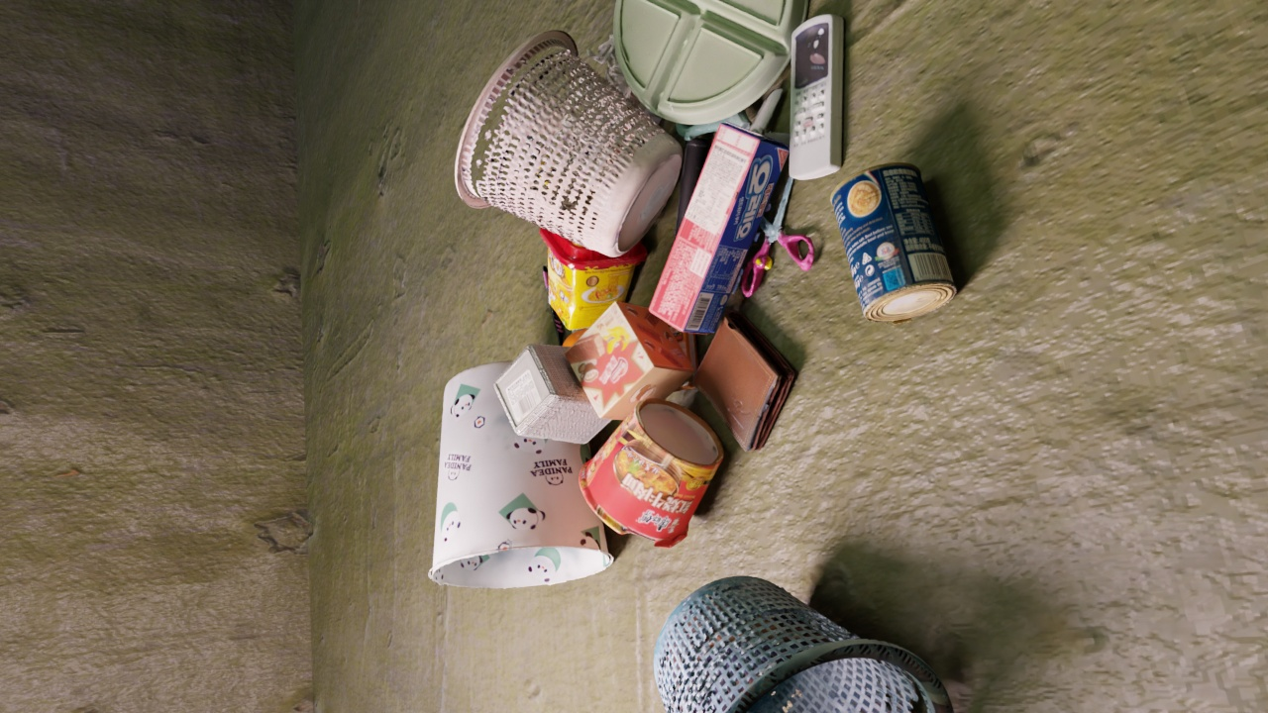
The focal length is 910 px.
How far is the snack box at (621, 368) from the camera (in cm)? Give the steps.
Opposite edges: (583, 392), (690, 335)
True size parallel to the image plane ≈ 13.3 cm
Size in the image = √((690 − 583)² + (392 − 335)²) = 121 px
Distance from the camera = focal length × true size ÷ size in the image = 910 × 13.3 ÷ 121 = 100.0 cm
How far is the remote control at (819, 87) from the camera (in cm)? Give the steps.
Opposite edges: (816, 16), (814, 179)
True size parallel to the image plane ≈ 15.5 cm
Size in the image = √((816 − 814)² + (179 − 16)²) = 163 px
Distance from the camera = focal length × true size ÷ size in the image = 910 × 15.5 ÷ 163 = 86.5 cm
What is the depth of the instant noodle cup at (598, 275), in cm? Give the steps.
Opposite edges: (546, 255), (647, 255)
True size parallel to the image plane ≈ 12.7 cm
Size in the image = 647 − 546 = 101 px
Distance from the camera = focal length × true size ÷ size in the image = 910 × 12.7 ÷ 101 = 114.4 cm
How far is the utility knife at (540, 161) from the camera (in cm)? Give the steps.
Opposite edges: (538, 132), (547, 193)
True size parallel to the image plane ≈ 8.2 cm
Size in the image = √((547 − 538)² + (193 − 132)²) = 62 px
Distance from the camera = focal length × true size ÷ size in the image = 910 × 8.2 ÷ 62 = 120.4 cm
